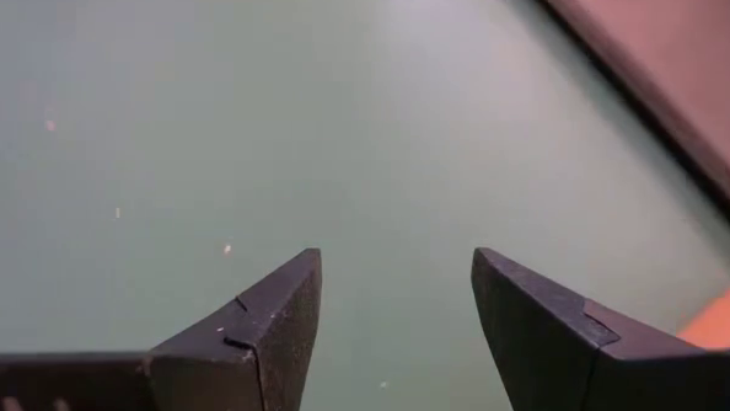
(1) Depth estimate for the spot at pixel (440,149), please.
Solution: about 24 cm
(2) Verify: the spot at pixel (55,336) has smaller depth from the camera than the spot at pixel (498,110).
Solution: yes
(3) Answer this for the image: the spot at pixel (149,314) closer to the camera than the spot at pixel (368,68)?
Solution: yes
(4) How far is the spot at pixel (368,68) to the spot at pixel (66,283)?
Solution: about 20 cm
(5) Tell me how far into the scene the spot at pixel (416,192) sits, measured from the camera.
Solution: about 23 cm
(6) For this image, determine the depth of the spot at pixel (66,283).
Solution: about 19 cm
